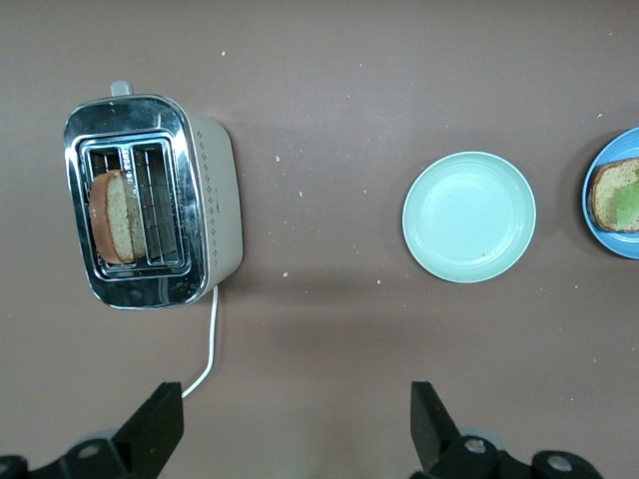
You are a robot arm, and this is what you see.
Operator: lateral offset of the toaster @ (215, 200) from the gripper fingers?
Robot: left: 12.6 cm
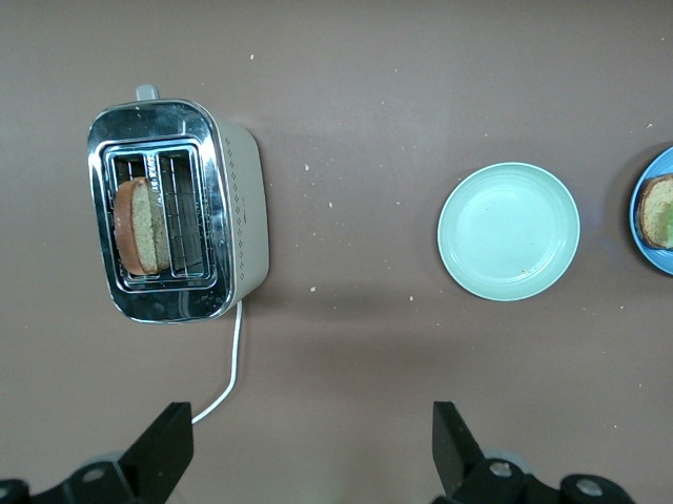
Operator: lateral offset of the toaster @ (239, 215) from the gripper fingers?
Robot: left: 10.8 cm
